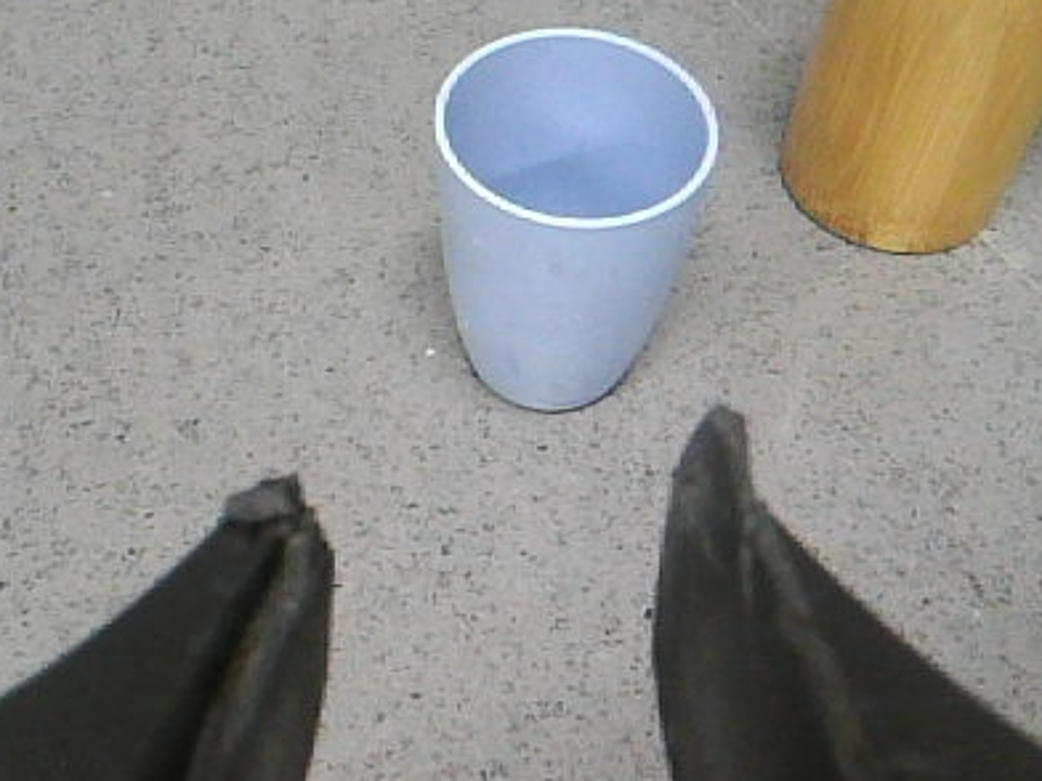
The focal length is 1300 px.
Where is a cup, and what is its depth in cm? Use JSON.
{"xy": [572, 131], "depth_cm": 40.4}
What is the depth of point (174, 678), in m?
0.082
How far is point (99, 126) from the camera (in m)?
0.497
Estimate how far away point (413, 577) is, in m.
0.382
